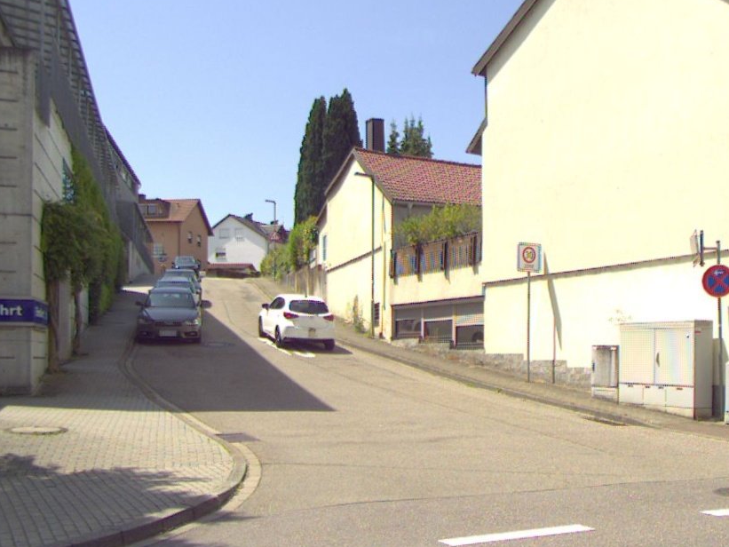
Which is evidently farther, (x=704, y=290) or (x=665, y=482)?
(x=704, y=290)

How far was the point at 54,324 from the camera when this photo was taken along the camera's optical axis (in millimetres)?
22187

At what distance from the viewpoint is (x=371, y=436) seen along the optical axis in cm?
1249

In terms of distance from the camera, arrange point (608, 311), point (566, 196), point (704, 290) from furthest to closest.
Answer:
point (566, 196)
point (608, 311)
point (704, 290)

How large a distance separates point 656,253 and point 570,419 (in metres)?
4.45

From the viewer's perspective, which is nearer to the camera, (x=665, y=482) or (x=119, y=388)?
(x=665, y=482)

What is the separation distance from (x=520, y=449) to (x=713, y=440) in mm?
3649

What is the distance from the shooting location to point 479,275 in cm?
2334

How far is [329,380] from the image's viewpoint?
18.8m

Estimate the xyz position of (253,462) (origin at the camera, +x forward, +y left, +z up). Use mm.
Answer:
(10634, 1352, -2227)

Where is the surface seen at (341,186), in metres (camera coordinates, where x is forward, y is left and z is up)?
(34.01, 0.85, 3.16)

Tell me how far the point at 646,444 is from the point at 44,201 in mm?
12392

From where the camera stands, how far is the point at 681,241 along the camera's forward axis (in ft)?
54.8

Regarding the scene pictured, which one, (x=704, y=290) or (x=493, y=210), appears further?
(x=493, y=210)

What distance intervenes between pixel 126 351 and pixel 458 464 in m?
14.1

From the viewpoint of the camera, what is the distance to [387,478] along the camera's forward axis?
9838 mm

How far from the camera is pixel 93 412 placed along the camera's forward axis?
13.5m

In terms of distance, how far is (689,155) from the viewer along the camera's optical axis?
17090 mm

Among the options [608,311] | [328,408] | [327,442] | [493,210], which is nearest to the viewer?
[327,442]

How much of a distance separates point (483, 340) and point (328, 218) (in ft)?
45.3

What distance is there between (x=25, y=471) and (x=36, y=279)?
8710 mm

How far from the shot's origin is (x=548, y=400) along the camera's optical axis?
1794cm

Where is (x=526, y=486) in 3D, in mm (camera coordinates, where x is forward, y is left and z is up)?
(9391, -1784, -2244)
